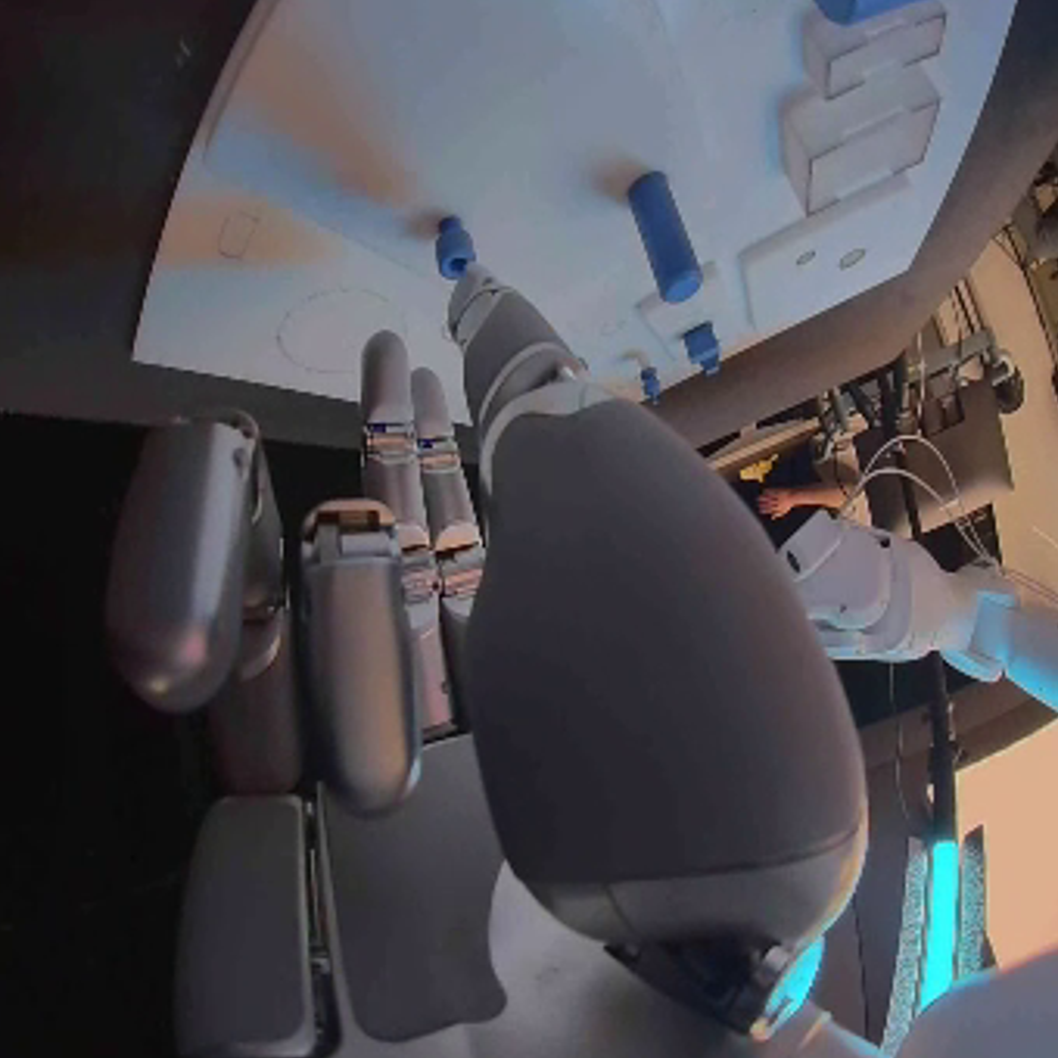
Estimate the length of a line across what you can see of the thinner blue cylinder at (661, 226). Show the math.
Real span ≈ 4.3 cm
Opposite edges: (644, 175), (686, 299)
Apparent span = √((686 - 644)² + (299 - 175)²) = 131 px
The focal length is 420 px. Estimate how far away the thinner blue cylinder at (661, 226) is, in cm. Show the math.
Distance from the camera = focal length × real span / apparent span = 420 × 4.3 / 131 = 13.8 cm
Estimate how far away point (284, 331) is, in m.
0.173
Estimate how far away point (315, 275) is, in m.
0.151
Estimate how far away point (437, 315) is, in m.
0.196
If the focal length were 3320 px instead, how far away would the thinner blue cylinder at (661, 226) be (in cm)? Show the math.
Distance from the camera = focal length × real span / apparent span = 3320 × 4.3 / 131 = 109.0 cm
